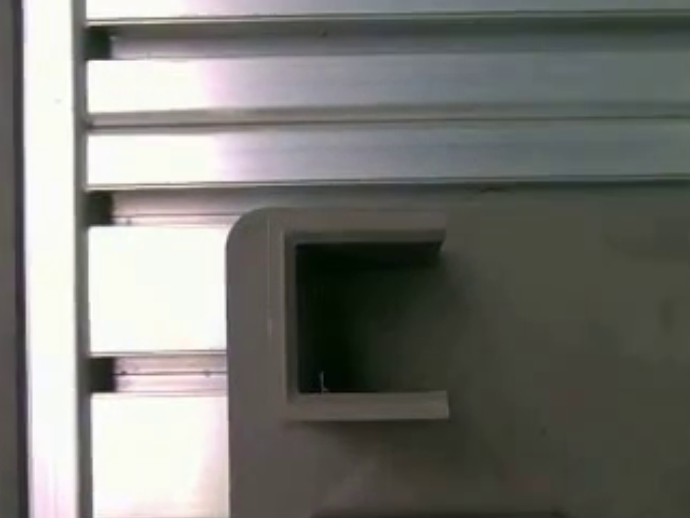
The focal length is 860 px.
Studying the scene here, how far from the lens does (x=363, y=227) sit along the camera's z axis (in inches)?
6.50

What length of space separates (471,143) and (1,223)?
116mm

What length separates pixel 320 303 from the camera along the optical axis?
193mm

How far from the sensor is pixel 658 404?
0.192 m

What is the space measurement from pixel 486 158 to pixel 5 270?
4.71 inches

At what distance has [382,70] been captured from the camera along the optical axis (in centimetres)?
21.4

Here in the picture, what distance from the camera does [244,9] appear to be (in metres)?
0.216

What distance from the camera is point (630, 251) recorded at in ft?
0.648

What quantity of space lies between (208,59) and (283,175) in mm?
34

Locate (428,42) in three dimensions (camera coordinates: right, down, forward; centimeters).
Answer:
(2.0, -5.2, 21.6)

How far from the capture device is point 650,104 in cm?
21.0

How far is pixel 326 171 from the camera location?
0.211 m

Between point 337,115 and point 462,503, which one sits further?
point 337,115

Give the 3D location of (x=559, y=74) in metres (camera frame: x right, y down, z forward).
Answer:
(0.052, -0.044, 0.212)

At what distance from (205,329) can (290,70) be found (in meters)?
0.066

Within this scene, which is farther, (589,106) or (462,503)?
(589,106)

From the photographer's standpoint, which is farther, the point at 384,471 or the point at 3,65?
the point at 3,65

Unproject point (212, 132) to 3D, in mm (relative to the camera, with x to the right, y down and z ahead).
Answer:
(-32, -30, 213)

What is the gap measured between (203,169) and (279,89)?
0.087 ft

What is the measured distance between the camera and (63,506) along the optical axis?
0.661 ft

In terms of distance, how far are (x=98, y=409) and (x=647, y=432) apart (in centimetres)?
13.0
